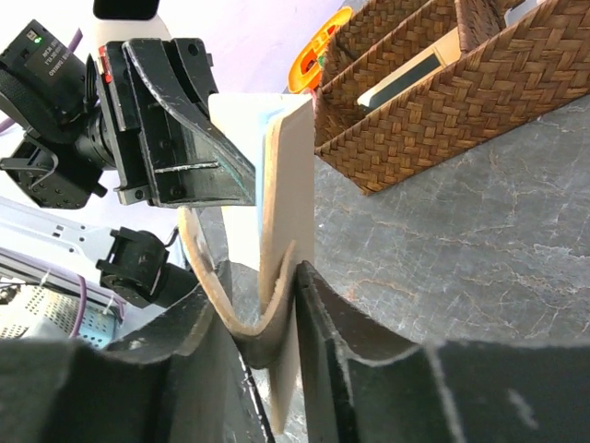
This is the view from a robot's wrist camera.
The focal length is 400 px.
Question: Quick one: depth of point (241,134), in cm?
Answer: Maybe 21.5 cm.

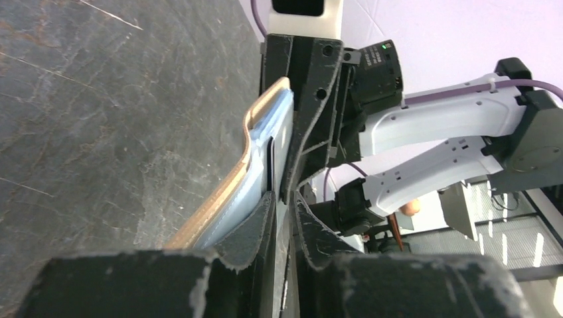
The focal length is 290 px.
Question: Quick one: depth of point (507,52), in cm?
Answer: Maybe 61.4 cm.

